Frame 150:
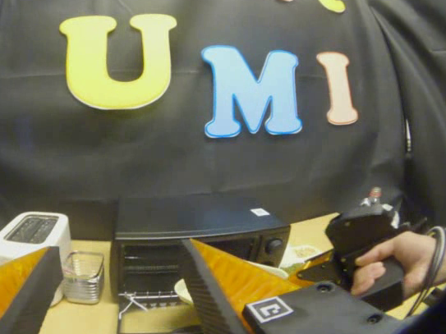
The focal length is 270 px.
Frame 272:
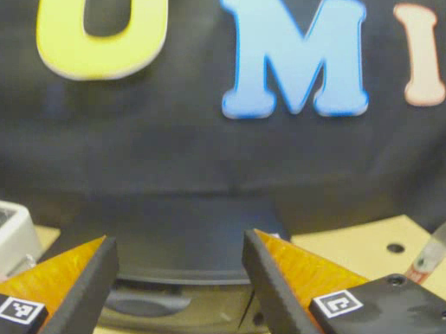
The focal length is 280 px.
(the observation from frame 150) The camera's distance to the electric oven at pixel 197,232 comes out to 0.48 metres.
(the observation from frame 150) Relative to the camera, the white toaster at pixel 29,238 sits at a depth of 0.39 metres.
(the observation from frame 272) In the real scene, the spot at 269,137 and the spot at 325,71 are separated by 0.22 metres, point to point.
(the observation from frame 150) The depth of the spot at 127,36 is 0.63 metres.
